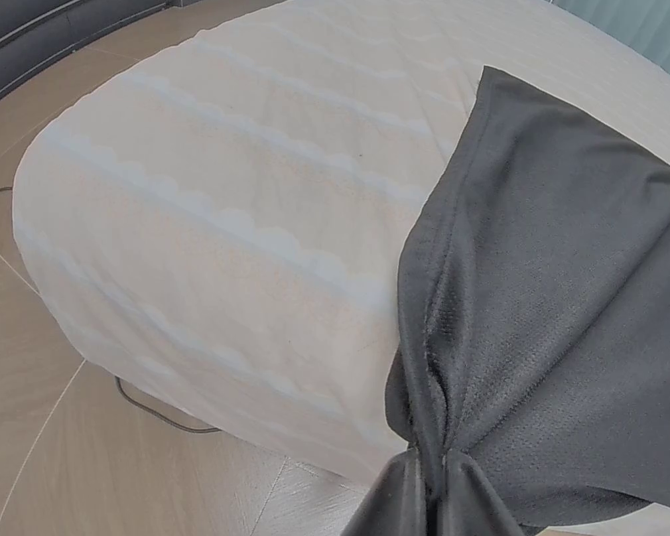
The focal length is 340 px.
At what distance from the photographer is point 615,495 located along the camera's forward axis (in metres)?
0.113

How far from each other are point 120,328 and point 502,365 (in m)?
0.247

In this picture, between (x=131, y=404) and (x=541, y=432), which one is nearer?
(x=541, y=432)

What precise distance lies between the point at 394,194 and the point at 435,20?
0.417 m

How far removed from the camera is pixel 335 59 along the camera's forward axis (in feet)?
1.046

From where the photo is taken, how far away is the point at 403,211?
20.9cm

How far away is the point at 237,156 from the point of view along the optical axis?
8.82 inches

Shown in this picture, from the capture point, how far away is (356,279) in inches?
7.18

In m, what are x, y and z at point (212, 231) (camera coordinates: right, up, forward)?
(-0.068, 0.020, 0.193)

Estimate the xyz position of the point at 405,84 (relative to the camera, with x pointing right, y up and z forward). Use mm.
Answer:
(60, 176, 303)

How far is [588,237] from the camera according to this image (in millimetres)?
190

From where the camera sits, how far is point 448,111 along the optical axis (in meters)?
0.285

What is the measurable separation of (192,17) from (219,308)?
188.4 centimetres

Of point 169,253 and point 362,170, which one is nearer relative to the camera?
point 169,253

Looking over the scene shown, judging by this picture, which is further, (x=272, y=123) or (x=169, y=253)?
(x=272, y=123)

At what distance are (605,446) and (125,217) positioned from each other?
0.294 meters

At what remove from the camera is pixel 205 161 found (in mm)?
219

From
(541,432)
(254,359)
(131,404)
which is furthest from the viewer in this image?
(131,404)

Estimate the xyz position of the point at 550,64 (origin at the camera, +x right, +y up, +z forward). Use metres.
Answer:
(0.323, 0.335, 0.429)

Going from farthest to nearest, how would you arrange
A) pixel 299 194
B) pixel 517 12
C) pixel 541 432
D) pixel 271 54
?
pixel 517 12, pixel 271 54, pixel 299 194, pixel 541 432

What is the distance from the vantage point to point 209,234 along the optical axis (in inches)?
7.55

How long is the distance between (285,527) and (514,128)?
589 mm

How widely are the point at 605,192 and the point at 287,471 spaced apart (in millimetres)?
548
